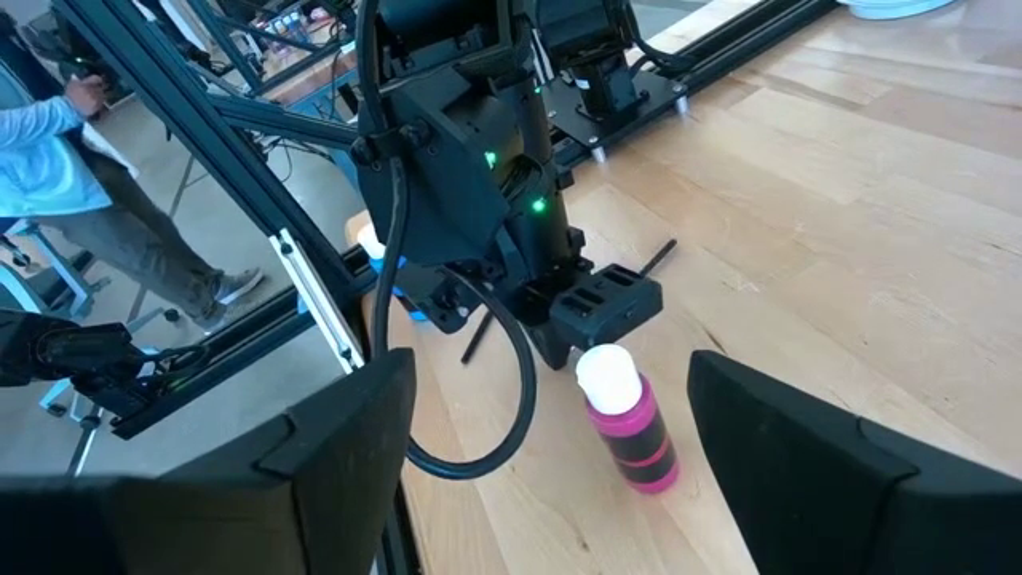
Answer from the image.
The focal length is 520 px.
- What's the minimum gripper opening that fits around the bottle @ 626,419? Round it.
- About 3 centimetres.
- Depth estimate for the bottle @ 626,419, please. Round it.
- The depth is 25 centimetres.
